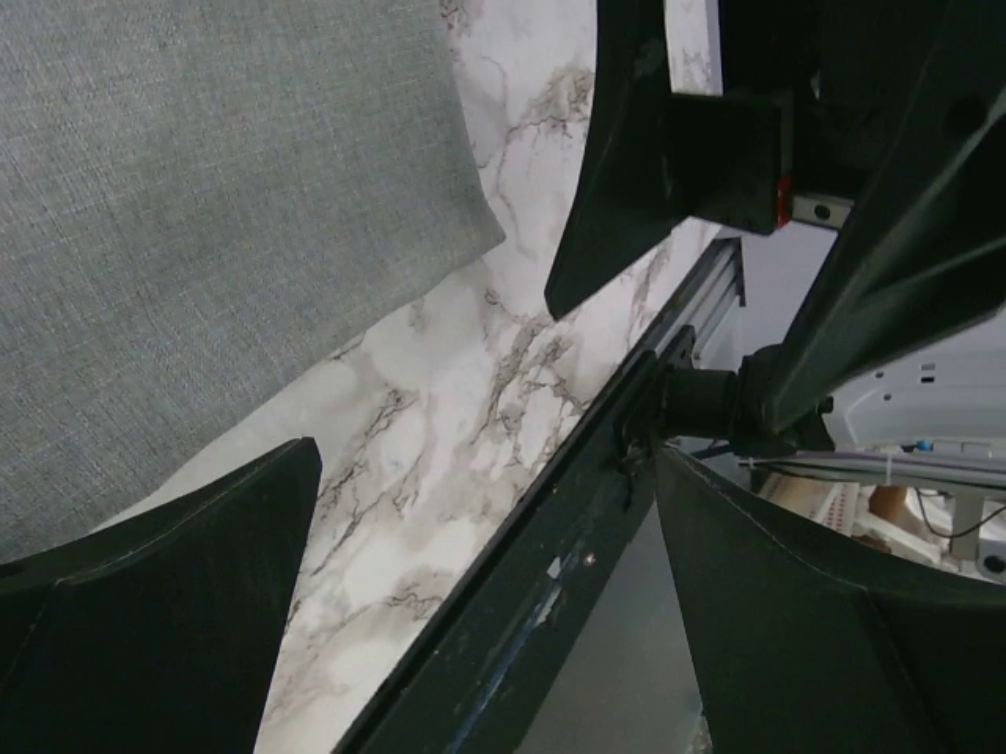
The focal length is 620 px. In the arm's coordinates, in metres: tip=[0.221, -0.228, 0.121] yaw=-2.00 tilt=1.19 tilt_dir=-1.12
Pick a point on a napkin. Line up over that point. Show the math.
Napkin: pixel (205, 204)
Where the gripper would land: (218, 429)
Gap right in the image ≈ -0.004 m
Gap up in the image ≈ 0.073 m
Image right, in the arm's axes = (cos(yaw), sin(yaw)) = (cos(-2.00), sin(-2.00)) = (-0.416, -0.909)
Image up, in the arm's axes = (-sin(yaw), cos(yaw)) = (0.909, -0.416)
Move = gap right × image right + gap up × image up = -0.004 × (-0.416, -0.909) + 0.073 × (0.909, -0.416) = (0.068, -0.027) m
New position = tip + move = (0.221, -0.228) + (0.068, -0.027) = (0.289, -0.255) m
Distance to move = √(0.068² + (-0.027)²) = 0.073 m
Lined up before the move (within 0.02 m)? 0.073 ≥ 0.02, so no
